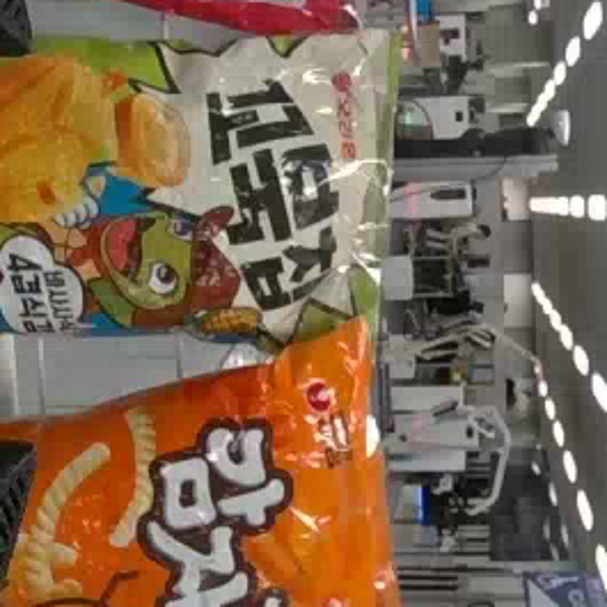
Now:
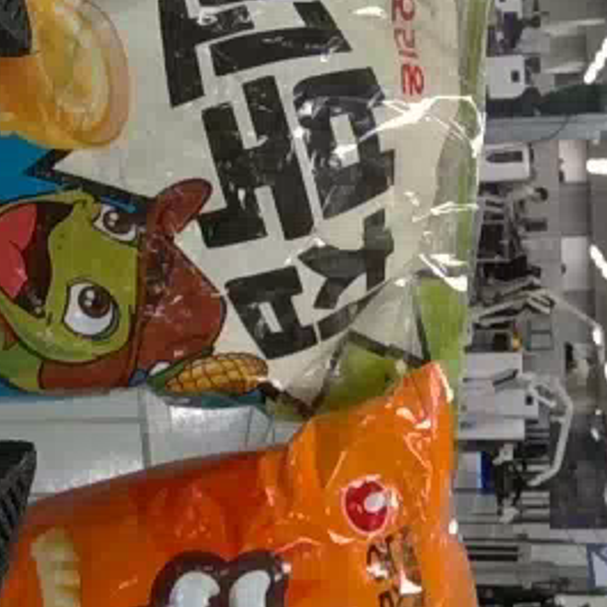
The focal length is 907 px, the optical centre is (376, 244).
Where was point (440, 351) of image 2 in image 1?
[364, 311]
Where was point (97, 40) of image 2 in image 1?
[174, 127]
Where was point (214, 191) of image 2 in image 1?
[235, 212]
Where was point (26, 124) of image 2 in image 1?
[132, 173]
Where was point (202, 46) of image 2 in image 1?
[231, 131]
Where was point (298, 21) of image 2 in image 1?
[284, 117]
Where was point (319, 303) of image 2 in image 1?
[293, 279]
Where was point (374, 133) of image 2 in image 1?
[326, 181]
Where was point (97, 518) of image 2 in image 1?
[162, 401]
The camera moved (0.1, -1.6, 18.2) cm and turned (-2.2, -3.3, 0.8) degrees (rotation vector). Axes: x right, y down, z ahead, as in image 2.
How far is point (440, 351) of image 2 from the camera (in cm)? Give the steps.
In image 1: (364, 311)
Lens distortion: small
With the camera's turn undone = (364, 311) rotated by (2.2, 3.3, -0.8) degrees = (417, 276)
Shift in y = 276 - 351 = -75 px
Pixels from centre = 276 - 244 = 32 px
Depth = (focal length · move down - pixels from centre · move ahead) / shift = (907 · (-1.6) - 32 · 18.2) / (-75) = (-1451.2 - 582.4) / (-75) = -2033.6 / (-75) = 27.1 cm
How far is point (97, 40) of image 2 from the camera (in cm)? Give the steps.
In image 1: (174, 127)
Lens distortion: small
With the camera's turn undone = (174, 127) rotated by (2.2, 3.3, -0.8) degrees = (225, 95)
Shift in x = 225 - 97 = 128 px
Pixels from centre = 225 - 376 = -151 px
Depth = (focal length · move right - pixels from centre · move ahead) / shift = (907 · 0.1 - (-151) · 18.2) / 128 = (90.7 - (-2748.2)) / 128 = 2838.9 / 128 = 22.2 cm
